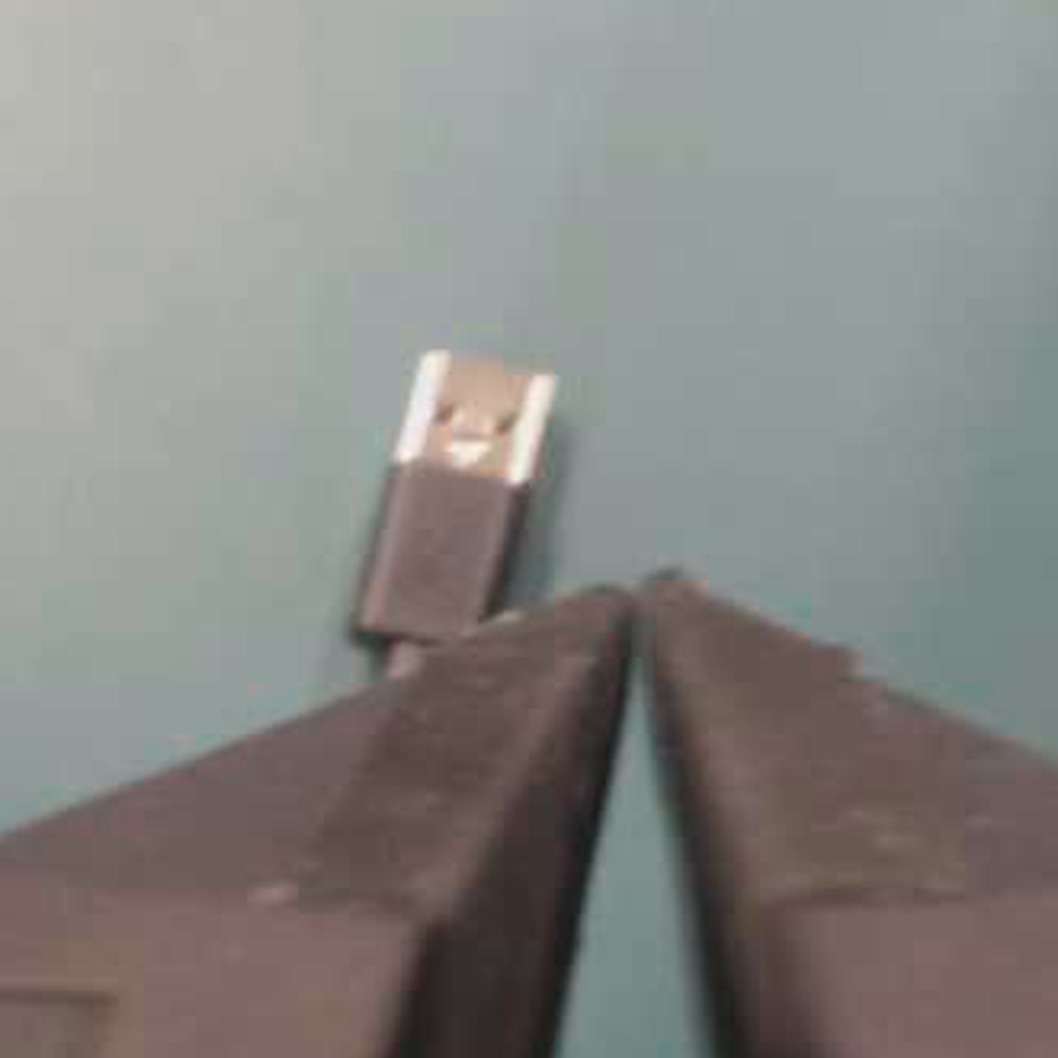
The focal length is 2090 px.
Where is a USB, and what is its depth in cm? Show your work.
Location: (456, 498)
Edge pixels: (382, 500), (528, 538)
Apparent size = sqrt((528 - 382)**2 + (538 - 500)**2) = 151 px
Real size ~ 1.4 cm
Depth = focal length * real size / apparent size = 2090 * 1.4 / 151 = 19.4 cm
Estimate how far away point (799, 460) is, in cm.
20.5
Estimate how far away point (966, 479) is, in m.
0.204
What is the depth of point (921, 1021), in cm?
7.7
